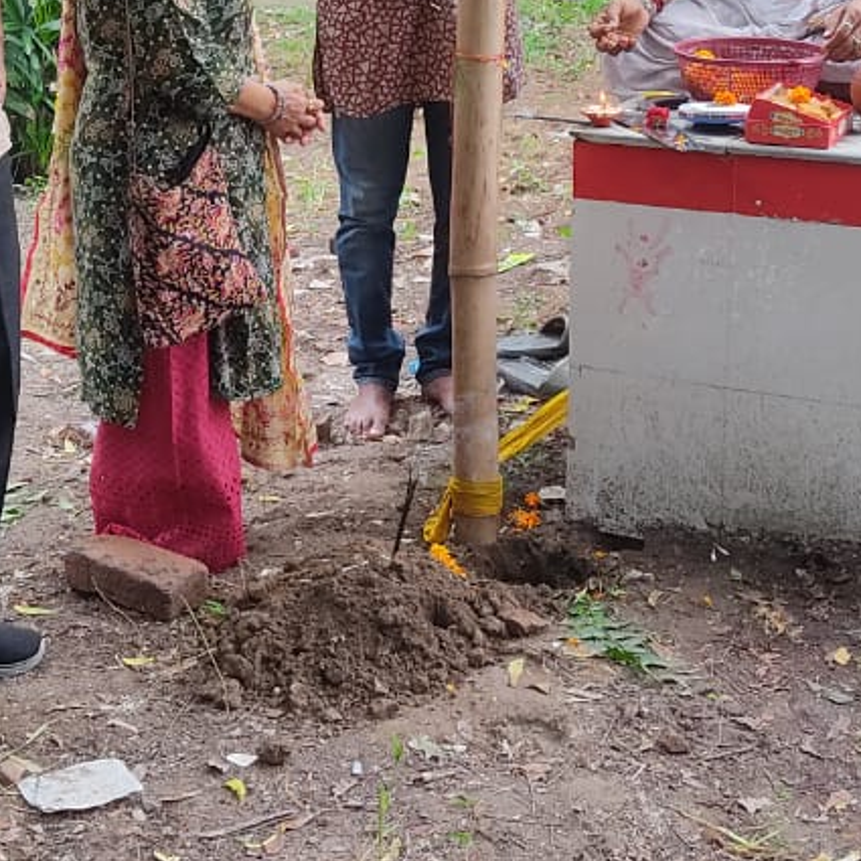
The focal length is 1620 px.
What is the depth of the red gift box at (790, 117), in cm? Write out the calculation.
Endpoints: (747, 113), (849, 122)
Actual size ≈ 22.2 cm
Apparent size = √((849 − 747)² + (122 − 113)²) = 102 px
Depth = focal length × actual size / apparent size = 1620 × 22.2 / 102 = 352.6 cm
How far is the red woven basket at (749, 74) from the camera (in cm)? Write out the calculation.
Endpoints: (678, 70), (823, 67)
Actual size ≈ 35.4 cm
Apparent size = √((823 − 678)² + (70 − 67)²) = 145 px
Depth = focal length × actual size / apparent size = 1620 × 35.4 / 145 = 395.5 cm
